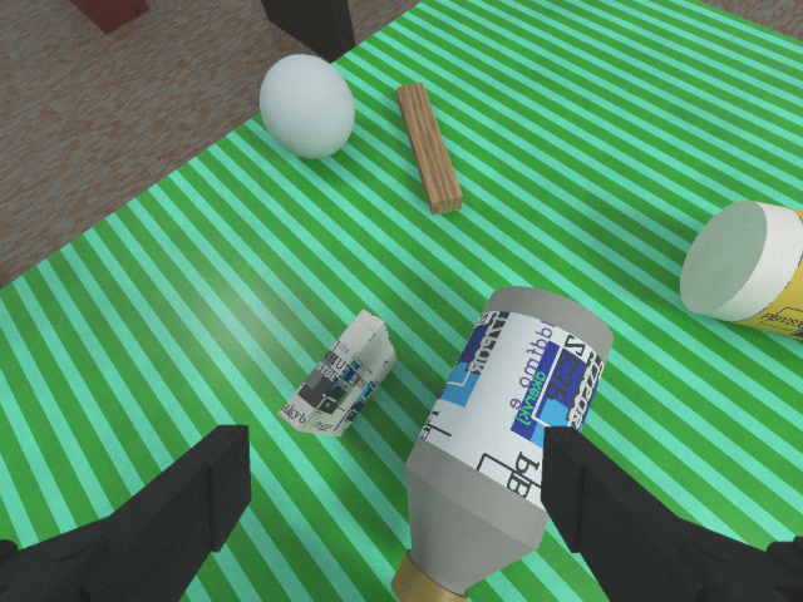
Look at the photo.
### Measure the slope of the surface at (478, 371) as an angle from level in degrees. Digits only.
41

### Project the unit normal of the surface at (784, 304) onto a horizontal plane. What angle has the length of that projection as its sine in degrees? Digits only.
63

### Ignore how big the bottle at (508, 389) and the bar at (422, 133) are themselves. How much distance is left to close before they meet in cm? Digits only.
8.3

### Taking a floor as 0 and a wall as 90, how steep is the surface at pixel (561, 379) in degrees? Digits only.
19

